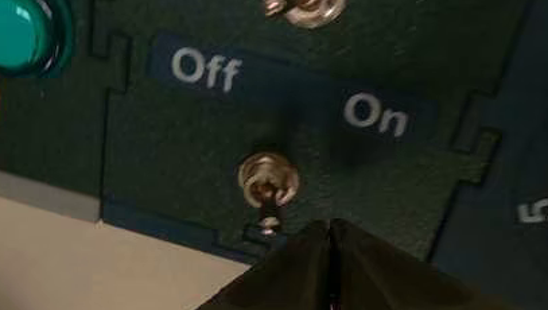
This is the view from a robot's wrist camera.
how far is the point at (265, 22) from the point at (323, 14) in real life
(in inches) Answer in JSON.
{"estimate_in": 0.6}
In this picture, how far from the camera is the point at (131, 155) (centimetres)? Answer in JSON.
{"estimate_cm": 17.1}
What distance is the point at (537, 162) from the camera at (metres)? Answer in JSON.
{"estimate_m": 0.146}
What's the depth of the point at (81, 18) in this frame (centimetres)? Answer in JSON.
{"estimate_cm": 15.5}
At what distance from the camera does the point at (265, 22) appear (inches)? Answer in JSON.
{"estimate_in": 5.7}
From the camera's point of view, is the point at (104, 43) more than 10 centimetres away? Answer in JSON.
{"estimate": true}
